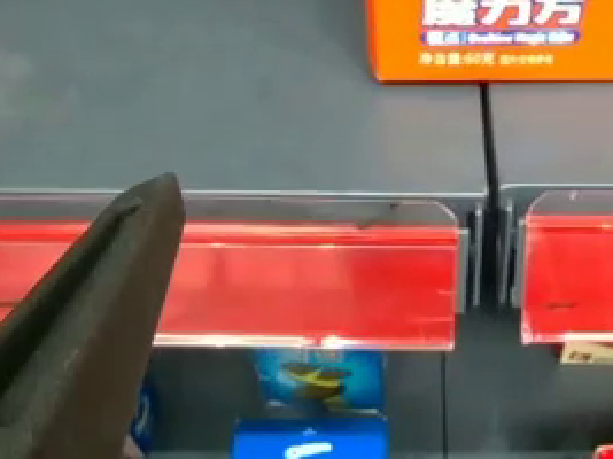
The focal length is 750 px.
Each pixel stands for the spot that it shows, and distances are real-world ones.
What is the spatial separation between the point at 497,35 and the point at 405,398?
1.503ft

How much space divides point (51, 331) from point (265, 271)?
13.1 cm

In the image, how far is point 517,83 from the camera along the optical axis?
0.240 meters

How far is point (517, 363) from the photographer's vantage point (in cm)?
63.6

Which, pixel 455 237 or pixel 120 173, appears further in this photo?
pixel 120 173

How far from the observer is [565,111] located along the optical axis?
22.9 centimetres

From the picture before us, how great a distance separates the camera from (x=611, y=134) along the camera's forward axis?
0.721 ft

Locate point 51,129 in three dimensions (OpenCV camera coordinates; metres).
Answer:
(-0.079, -0.032, 0.253)

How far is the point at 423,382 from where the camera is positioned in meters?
0.640

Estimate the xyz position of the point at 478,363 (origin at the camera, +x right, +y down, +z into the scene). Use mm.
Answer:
(151, 118, 642)

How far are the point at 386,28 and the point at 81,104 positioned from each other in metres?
0.104

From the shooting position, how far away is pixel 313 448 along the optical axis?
477mm

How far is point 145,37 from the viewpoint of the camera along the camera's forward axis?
0.912 feet

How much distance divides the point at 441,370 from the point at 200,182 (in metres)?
0.461

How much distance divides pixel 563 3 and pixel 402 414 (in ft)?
1.536

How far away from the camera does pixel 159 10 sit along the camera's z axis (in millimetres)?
288

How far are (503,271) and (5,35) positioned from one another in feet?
0.645

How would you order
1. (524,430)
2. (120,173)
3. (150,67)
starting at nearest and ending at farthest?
1. (120,173)
2. (150,67)
3. (524,430)

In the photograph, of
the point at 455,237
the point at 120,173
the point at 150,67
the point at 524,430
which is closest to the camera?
the point at 455,237

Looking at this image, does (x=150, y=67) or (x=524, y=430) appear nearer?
(x=150, y=67)

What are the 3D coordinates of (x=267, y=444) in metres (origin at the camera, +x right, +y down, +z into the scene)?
(-0.023, 0.136, 0.483)

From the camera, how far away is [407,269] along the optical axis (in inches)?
8.53

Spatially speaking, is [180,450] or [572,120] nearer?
[572,120]
